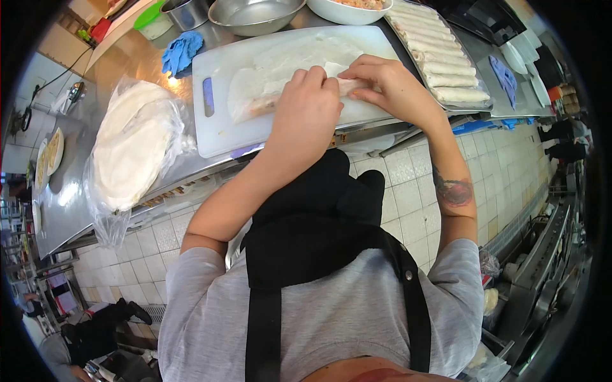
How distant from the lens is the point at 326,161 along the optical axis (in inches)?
24.04

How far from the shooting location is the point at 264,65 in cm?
25.3

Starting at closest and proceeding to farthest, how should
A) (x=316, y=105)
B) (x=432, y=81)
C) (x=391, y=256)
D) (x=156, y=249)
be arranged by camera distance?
1. (x=316, y=105)
2. (x=391, y=256)
3. (x=432, y=81)
4. (x=156, y=249)

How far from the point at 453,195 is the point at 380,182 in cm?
44.9

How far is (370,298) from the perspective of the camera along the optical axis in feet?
0.60

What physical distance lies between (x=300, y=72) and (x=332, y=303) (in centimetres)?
25.5

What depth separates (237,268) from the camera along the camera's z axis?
0.21 m

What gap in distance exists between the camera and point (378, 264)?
8.59 inches

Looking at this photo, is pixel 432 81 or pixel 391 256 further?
pixel 432 81

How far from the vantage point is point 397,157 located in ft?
3.70

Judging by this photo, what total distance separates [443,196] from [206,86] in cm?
43.7

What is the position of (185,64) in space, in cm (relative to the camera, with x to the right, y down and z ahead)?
(-20.6, -24.5, 25.0)

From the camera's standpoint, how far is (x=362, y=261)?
21.7 cm

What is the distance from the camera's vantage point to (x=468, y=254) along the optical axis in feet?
0.63

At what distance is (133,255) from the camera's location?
120.7 cm

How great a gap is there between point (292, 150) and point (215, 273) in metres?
0.18

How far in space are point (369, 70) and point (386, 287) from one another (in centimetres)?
25.9

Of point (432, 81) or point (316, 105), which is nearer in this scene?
point (316, 105)

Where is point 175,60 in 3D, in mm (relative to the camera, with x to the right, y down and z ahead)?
(-224, -252, 235)

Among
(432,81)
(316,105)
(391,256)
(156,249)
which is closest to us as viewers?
(316,105)

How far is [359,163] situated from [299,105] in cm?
100.8

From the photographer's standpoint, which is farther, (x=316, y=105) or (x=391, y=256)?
(x=391, y=256)

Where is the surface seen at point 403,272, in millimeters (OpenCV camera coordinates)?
(132, 94, 210)
